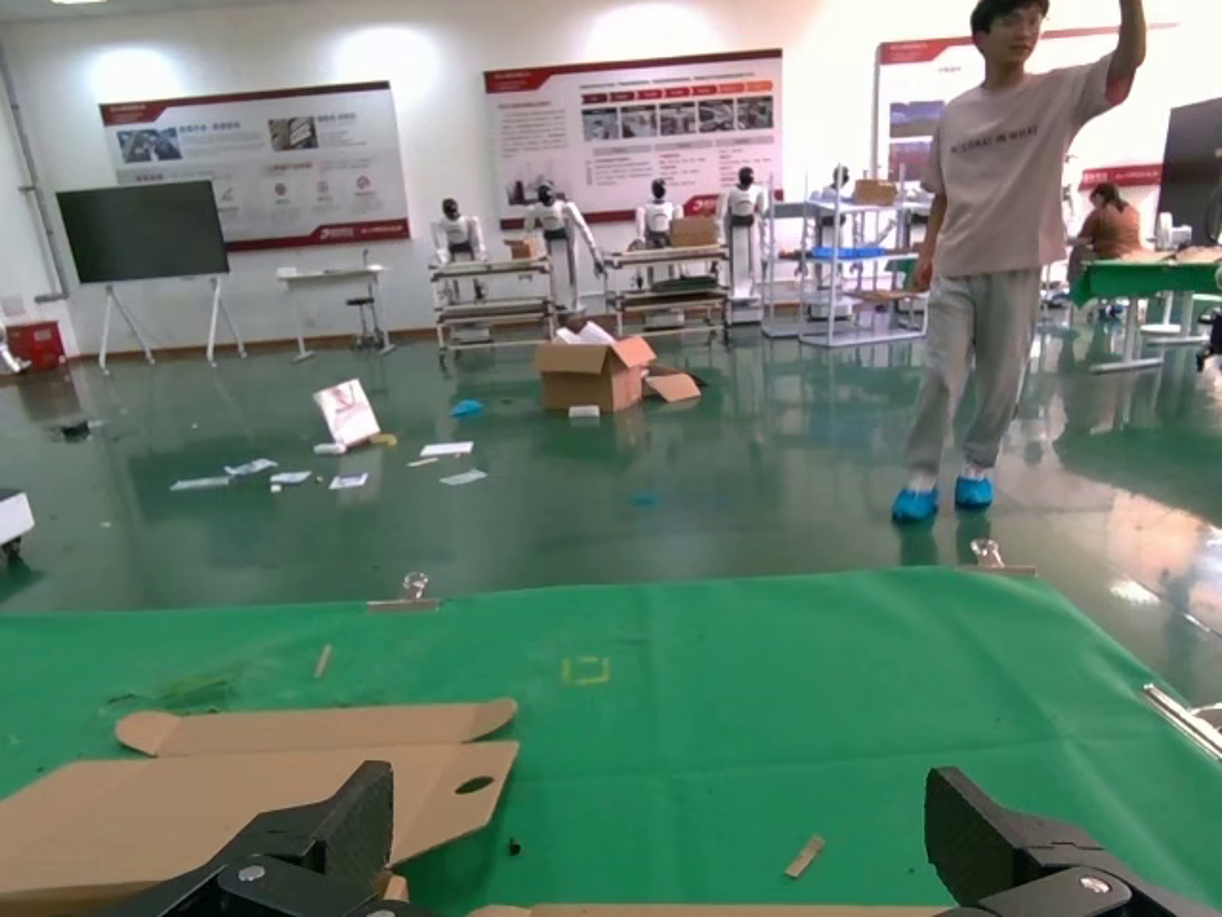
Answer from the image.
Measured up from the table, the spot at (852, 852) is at 0.0 centimetres.
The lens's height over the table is 34.6 centimetres.
